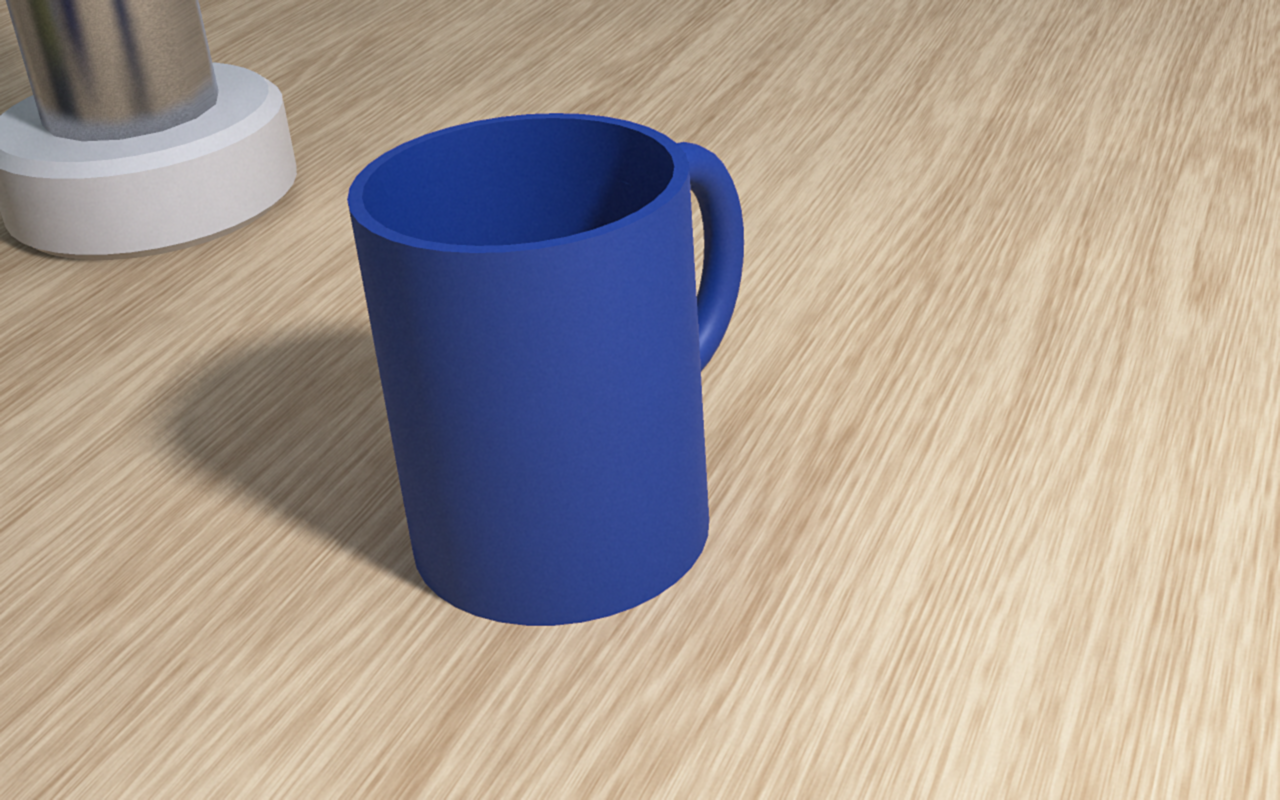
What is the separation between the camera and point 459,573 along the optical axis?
331 millimetres

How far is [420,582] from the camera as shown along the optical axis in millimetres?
347

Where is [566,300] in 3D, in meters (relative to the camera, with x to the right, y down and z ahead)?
(-0.014, -0.019, 0.291)

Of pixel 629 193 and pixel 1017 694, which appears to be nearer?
pixel 1017 694

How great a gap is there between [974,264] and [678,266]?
17.9cm

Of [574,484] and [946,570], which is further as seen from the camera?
[946,570]

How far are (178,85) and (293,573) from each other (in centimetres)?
22.2

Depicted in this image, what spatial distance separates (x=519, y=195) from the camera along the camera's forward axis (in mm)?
350

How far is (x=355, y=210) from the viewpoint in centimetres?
30.5

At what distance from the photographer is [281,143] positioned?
529mm

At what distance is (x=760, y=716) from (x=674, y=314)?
8.2 cm

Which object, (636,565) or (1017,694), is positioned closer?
(1017,694)

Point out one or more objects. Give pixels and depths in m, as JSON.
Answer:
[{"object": "mug", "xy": [548, 355], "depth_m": 0.296}]

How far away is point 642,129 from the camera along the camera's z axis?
0.331 metres

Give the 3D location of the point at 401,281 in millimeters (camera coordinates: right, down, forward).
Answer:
(-46, -23, 295)

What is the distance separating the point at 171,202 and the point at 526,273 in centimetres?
25.1

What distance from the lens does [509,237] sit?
1.165ft

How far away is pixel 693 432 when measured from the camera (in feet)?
1.087
